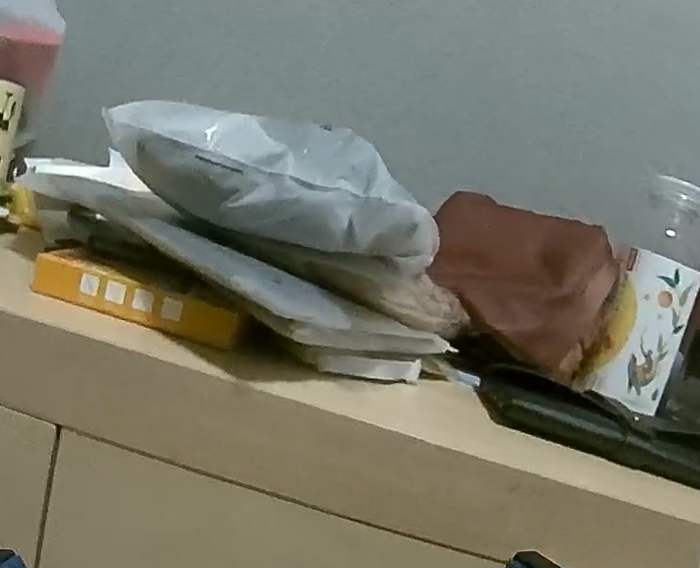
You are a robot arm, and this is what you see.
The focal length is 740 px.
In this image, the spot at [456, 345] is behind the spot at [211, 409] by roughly 15.6 centimetres.
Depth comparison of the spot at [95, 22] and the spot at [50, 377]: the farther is the spot at [95, 22].
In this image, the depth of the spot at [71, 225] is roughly 41.4 centimetres.
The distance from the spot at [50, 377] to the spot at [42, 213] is 22.2 centimetres.
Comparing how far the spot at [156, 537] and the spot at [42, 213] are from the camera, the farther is the spot at [42, 213].
